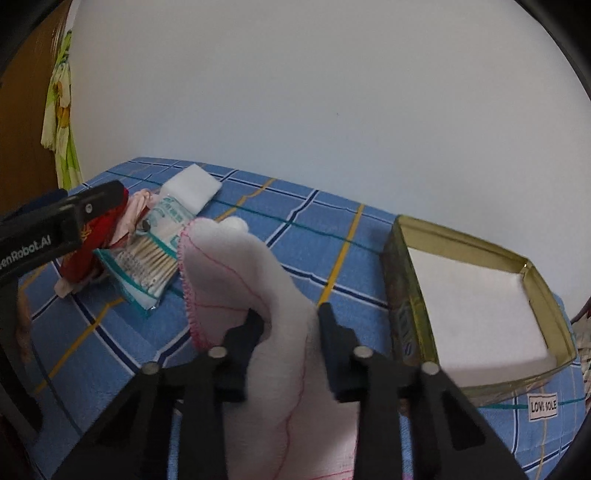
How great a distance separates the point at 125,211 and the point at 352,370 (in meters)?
0.225

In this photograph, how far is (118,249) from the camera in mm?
152

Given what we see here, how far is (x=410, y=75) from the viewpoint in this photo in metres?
0.211

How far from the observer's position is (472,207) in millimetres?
274

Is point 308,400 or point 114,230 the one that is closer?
point 308,400

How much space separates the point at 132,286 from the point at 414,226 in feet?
0.936

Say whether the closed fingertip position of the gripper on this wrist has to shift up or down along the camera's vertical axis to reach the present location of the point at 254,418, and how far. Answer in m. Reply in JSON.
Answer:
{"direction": "down", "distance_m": 0.025}

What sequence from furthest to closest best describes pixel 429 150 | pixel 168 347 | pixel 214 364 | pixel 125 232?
pixel 429 150 > pixel 125 232 > pixel 168 347 > pixel 214 364

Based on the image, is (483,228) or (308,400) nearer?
(308,400)

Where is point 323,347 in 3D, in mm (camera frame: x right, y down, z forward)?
(14, 41, 89)

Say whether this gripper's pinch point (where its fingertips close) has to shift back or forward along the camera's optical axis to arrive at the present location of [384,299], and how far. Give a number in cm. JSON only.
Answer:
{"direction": "forward", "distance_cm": 7.7}

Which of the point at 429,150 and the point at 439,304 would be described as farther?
the point at 429,150

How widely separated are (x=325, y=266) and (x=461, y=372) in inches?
7.08

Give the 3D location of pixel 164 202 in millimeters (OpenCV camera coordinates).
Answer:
(-127, -49, 202)

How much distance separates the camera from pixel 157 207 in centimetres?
19.2

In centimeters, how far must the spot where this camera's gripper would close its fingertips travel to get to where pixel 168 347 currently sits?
9.6

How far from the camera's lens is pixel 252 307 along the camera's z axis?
0.105 meters

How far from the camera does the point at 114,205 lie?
109mm

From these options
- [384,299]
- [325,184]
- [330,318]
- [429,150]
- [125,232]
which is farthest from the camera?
[325,184]

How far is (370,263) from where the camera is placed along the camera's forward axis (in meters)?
0.247

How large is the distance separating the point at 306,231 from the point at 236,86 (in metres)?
0.306

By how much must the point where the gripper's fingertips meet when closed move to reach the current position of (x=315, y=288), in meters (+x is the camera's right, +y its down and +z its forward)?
(0.023, -0.001, 0.082)

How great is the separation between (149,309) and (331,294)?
0.162m

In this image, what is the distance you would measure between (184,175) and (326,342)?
26.8cm

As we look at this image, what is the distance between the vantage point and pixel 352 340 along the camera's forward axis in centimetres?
8.7

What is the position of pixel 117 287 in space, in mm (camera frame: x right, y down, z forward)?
(-149, 31, 153)

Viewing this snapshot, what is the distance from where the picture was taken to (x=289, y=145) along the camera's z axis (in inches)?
14.26
